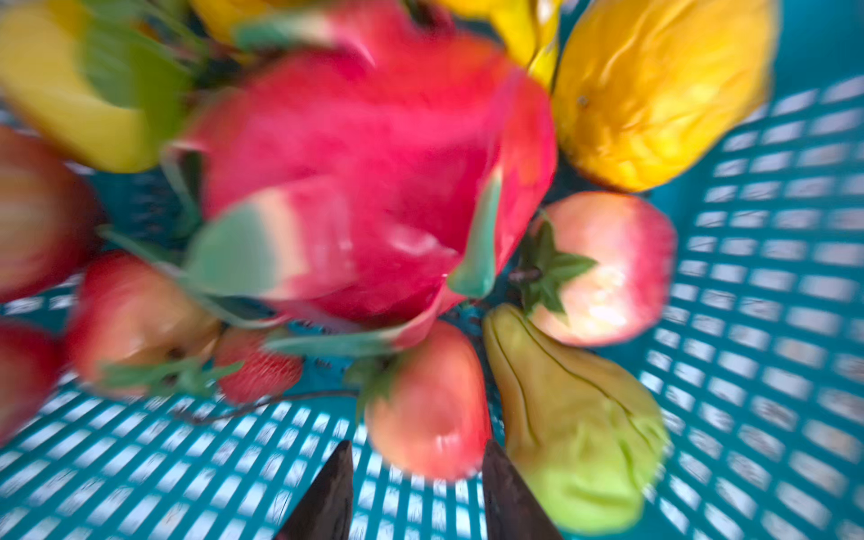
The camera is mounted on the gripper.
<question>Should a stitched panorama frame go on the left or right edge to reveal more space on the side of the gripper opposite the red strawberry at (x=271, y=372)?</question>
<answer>Right</answer>
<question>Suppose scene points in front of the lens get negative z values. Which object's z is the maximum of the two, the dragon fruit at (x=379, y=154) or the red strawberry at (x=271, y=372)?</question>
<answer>The dragon fruit</answer>
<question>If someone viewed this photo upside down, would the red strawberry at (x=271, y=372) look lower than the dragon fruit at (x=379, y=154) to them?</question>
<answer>No</answer>
